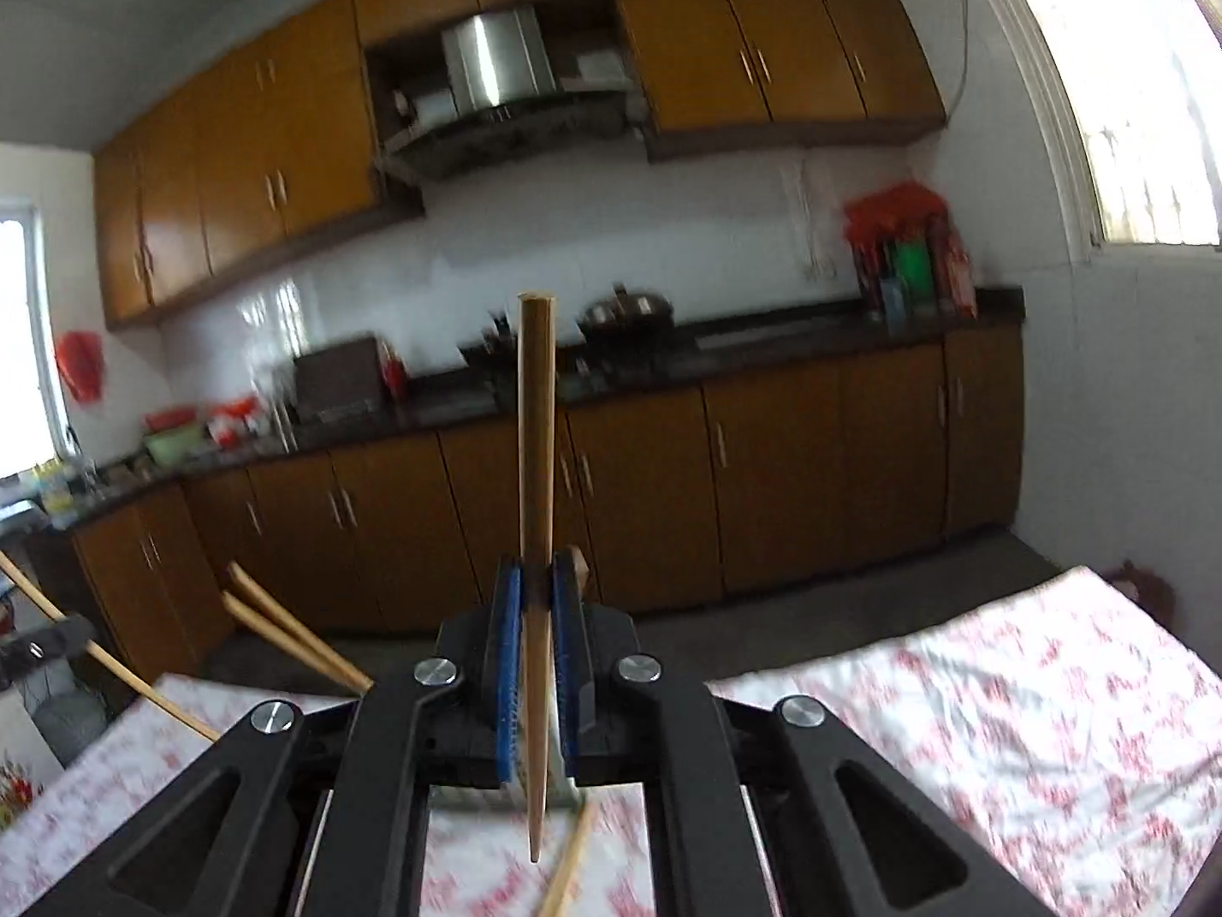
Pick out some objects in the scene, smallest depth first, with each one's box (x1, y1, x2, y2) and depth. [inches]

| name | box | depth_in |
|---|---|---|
| wooden cabinet | [841, 343, 946, 567] | 50.3 |
| silver range hood | [377, 5, 635, 186] | 52.7 |
| wooden cabinet | [76, 504, 195, 682] | 53.0 |
| wooden cabinet | [703, 361, 846, 592] | 53.5 |
| wooden cabinet | [568, 388, 722, 611] | 56.8 |
| wooden cabinet | [440, 414, 600, 600] | 59.1 |
| wooden cabinet | [330, 433, 480, 633] | 61.8 |
| wooden cabinet | [133, 88, 211, 305] | 63.1 |
| wooden cabinet | [247, 455, 380, 633] | 66.7 |
| wooden cabinet | [93, 134, 151, 326] | 69.8 |

